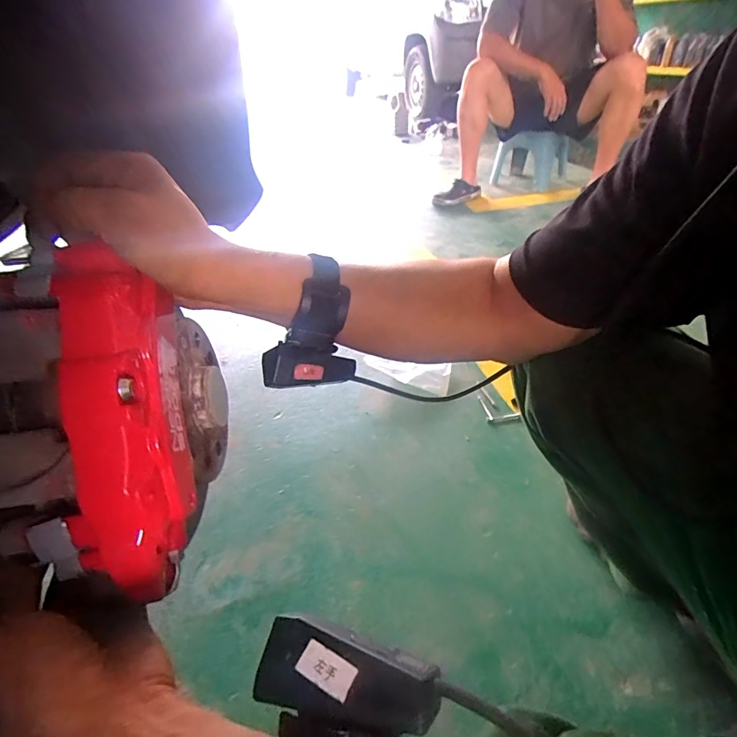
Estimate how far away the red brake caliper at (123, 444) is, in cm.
24.7
